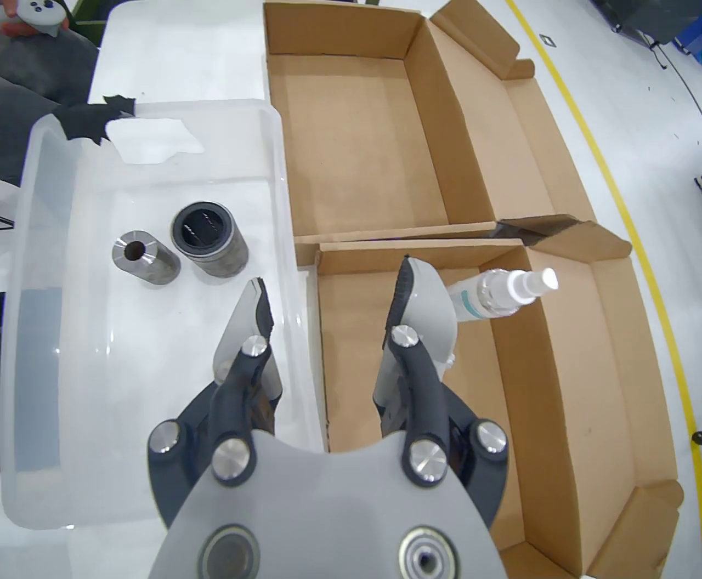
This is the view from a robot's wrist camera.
* **the grey tube measured width:** 3.7 cm
* **point-to-point distance the grey tube at (144,257)–the spray bottle at (493,293):** 29.0 cm
* **range to the grey tube:** 21.9 cm
